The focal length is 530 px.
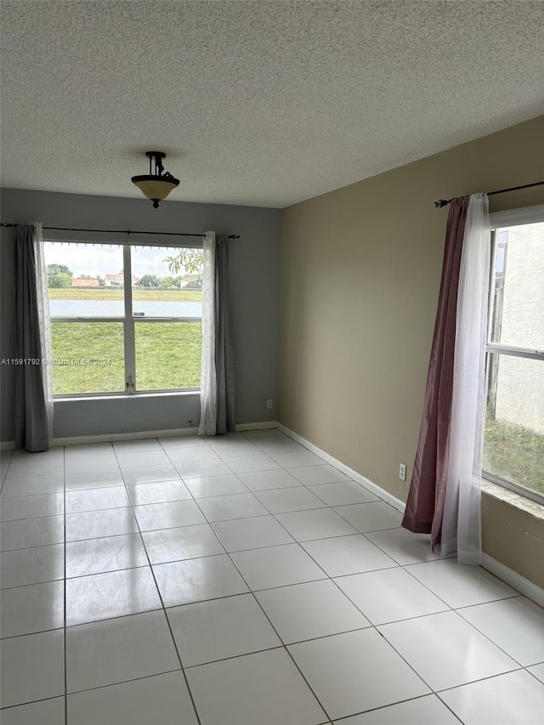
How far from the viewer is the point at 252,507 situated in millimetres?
3676

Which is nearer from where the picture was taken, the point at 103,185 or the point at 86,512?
the point at 86,512

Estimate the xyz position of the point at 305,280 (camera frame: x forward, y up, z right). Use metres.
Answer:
(5.05, 0.78, 0.32)

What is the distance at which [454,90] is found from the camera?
2.21 metres

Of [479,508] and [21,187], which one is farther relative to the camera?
[21,187]

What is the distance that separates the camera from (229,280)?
543cm

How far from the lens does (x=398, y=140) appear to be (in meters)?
2.97

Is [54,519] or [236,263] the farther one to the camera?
[236,263]

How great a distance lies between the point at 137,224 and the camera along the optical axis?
507 centimetres

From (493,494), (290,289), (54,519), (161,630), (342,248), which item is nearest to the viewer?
(161,630)

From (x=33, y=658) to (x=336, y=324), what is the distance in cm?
319

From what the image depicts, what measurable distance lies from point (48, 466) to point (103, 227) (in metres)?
2.21

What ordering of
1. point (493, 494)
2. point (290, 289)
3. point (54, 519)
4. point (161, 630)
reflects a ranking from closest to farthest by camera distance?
point (161, 630) → point (493, 494) → point (54, 519) → point (290, 289)

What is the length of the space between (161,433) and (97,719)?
3.63m

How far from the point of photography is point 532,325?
106 inches

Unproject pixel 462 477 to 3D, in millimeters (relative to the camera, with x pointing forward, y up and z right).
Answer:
(2906, -629, 1046)

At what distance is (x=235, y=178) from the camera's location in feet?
13.4

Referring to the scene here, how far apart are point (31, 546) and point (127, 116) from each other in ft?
7.96

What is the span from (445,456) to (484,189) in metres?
1.48

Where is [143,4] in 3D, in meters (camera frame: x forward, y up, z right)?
(1.59, 1.07, -0.39)

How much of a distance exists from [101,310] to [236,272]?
1396 mm

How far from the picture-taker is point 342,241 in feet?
14.3

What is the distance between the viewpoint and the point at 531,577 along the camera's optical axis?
2633 millimetres
